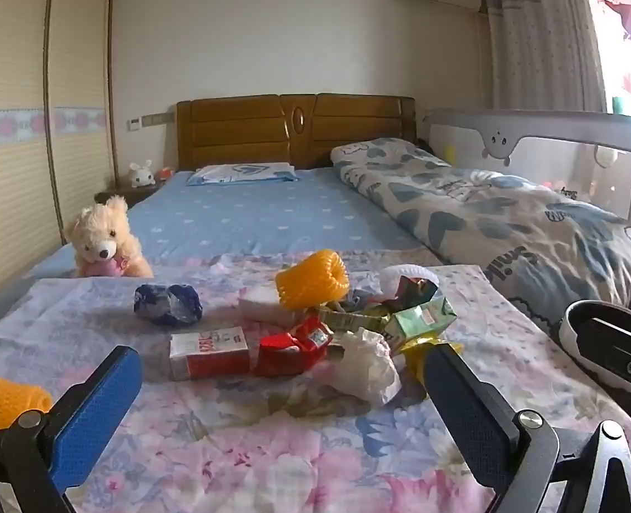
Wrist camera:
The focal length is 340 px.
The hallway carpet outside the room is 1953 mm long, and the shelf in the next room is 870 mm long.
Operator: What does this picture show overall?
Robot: A bedroom seen from behind a gripper's two jaws, with assorted wrappers, boxes and crumpled items piled on a floral sheet and a bed behind them.
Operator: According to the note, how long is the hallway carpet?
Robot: The hallway carpet is 1953 mm long.
Operator: What is the depth value of the bed rail at 546,145? A rough figure will do.
Robot: Roughly 1.11 meters.
Operator: Which is more close to camera, the red wrapper at 294,354 or the teddy bear at 105,245?
Robot: The red wrapper.
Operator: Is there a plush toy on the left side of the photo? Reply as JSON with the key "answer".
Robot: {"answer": "yes"}
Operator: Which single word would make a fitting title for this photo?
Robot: Bedroom
